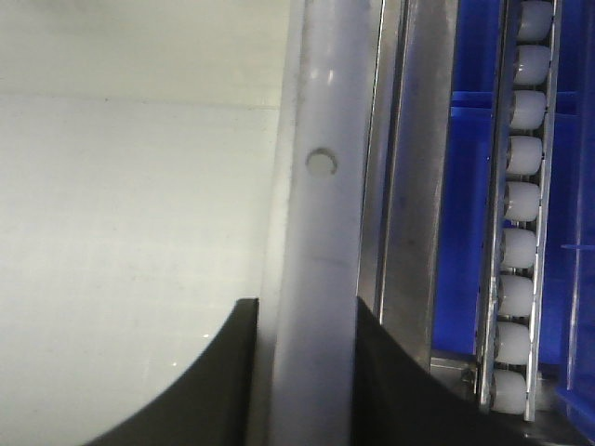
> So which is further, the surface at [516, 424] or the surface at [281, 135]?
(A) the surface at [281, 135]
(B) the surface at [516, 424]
B
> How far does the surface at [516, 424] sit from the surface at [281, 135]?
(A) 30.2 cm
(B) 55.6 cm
A
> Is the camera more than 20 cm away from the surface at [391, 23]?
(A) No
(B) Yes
B
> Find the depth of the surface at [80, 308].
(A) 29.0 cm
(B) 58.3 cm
A
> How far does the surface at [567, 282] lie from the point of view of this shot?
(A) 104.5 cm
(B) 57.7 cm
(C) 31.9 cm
C
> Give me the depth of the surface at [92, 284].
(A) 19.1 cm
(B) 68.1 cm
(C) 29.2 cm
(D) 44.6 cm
C
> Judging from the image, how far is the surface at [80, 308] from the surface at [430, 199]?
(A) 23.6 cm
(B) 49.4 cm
A
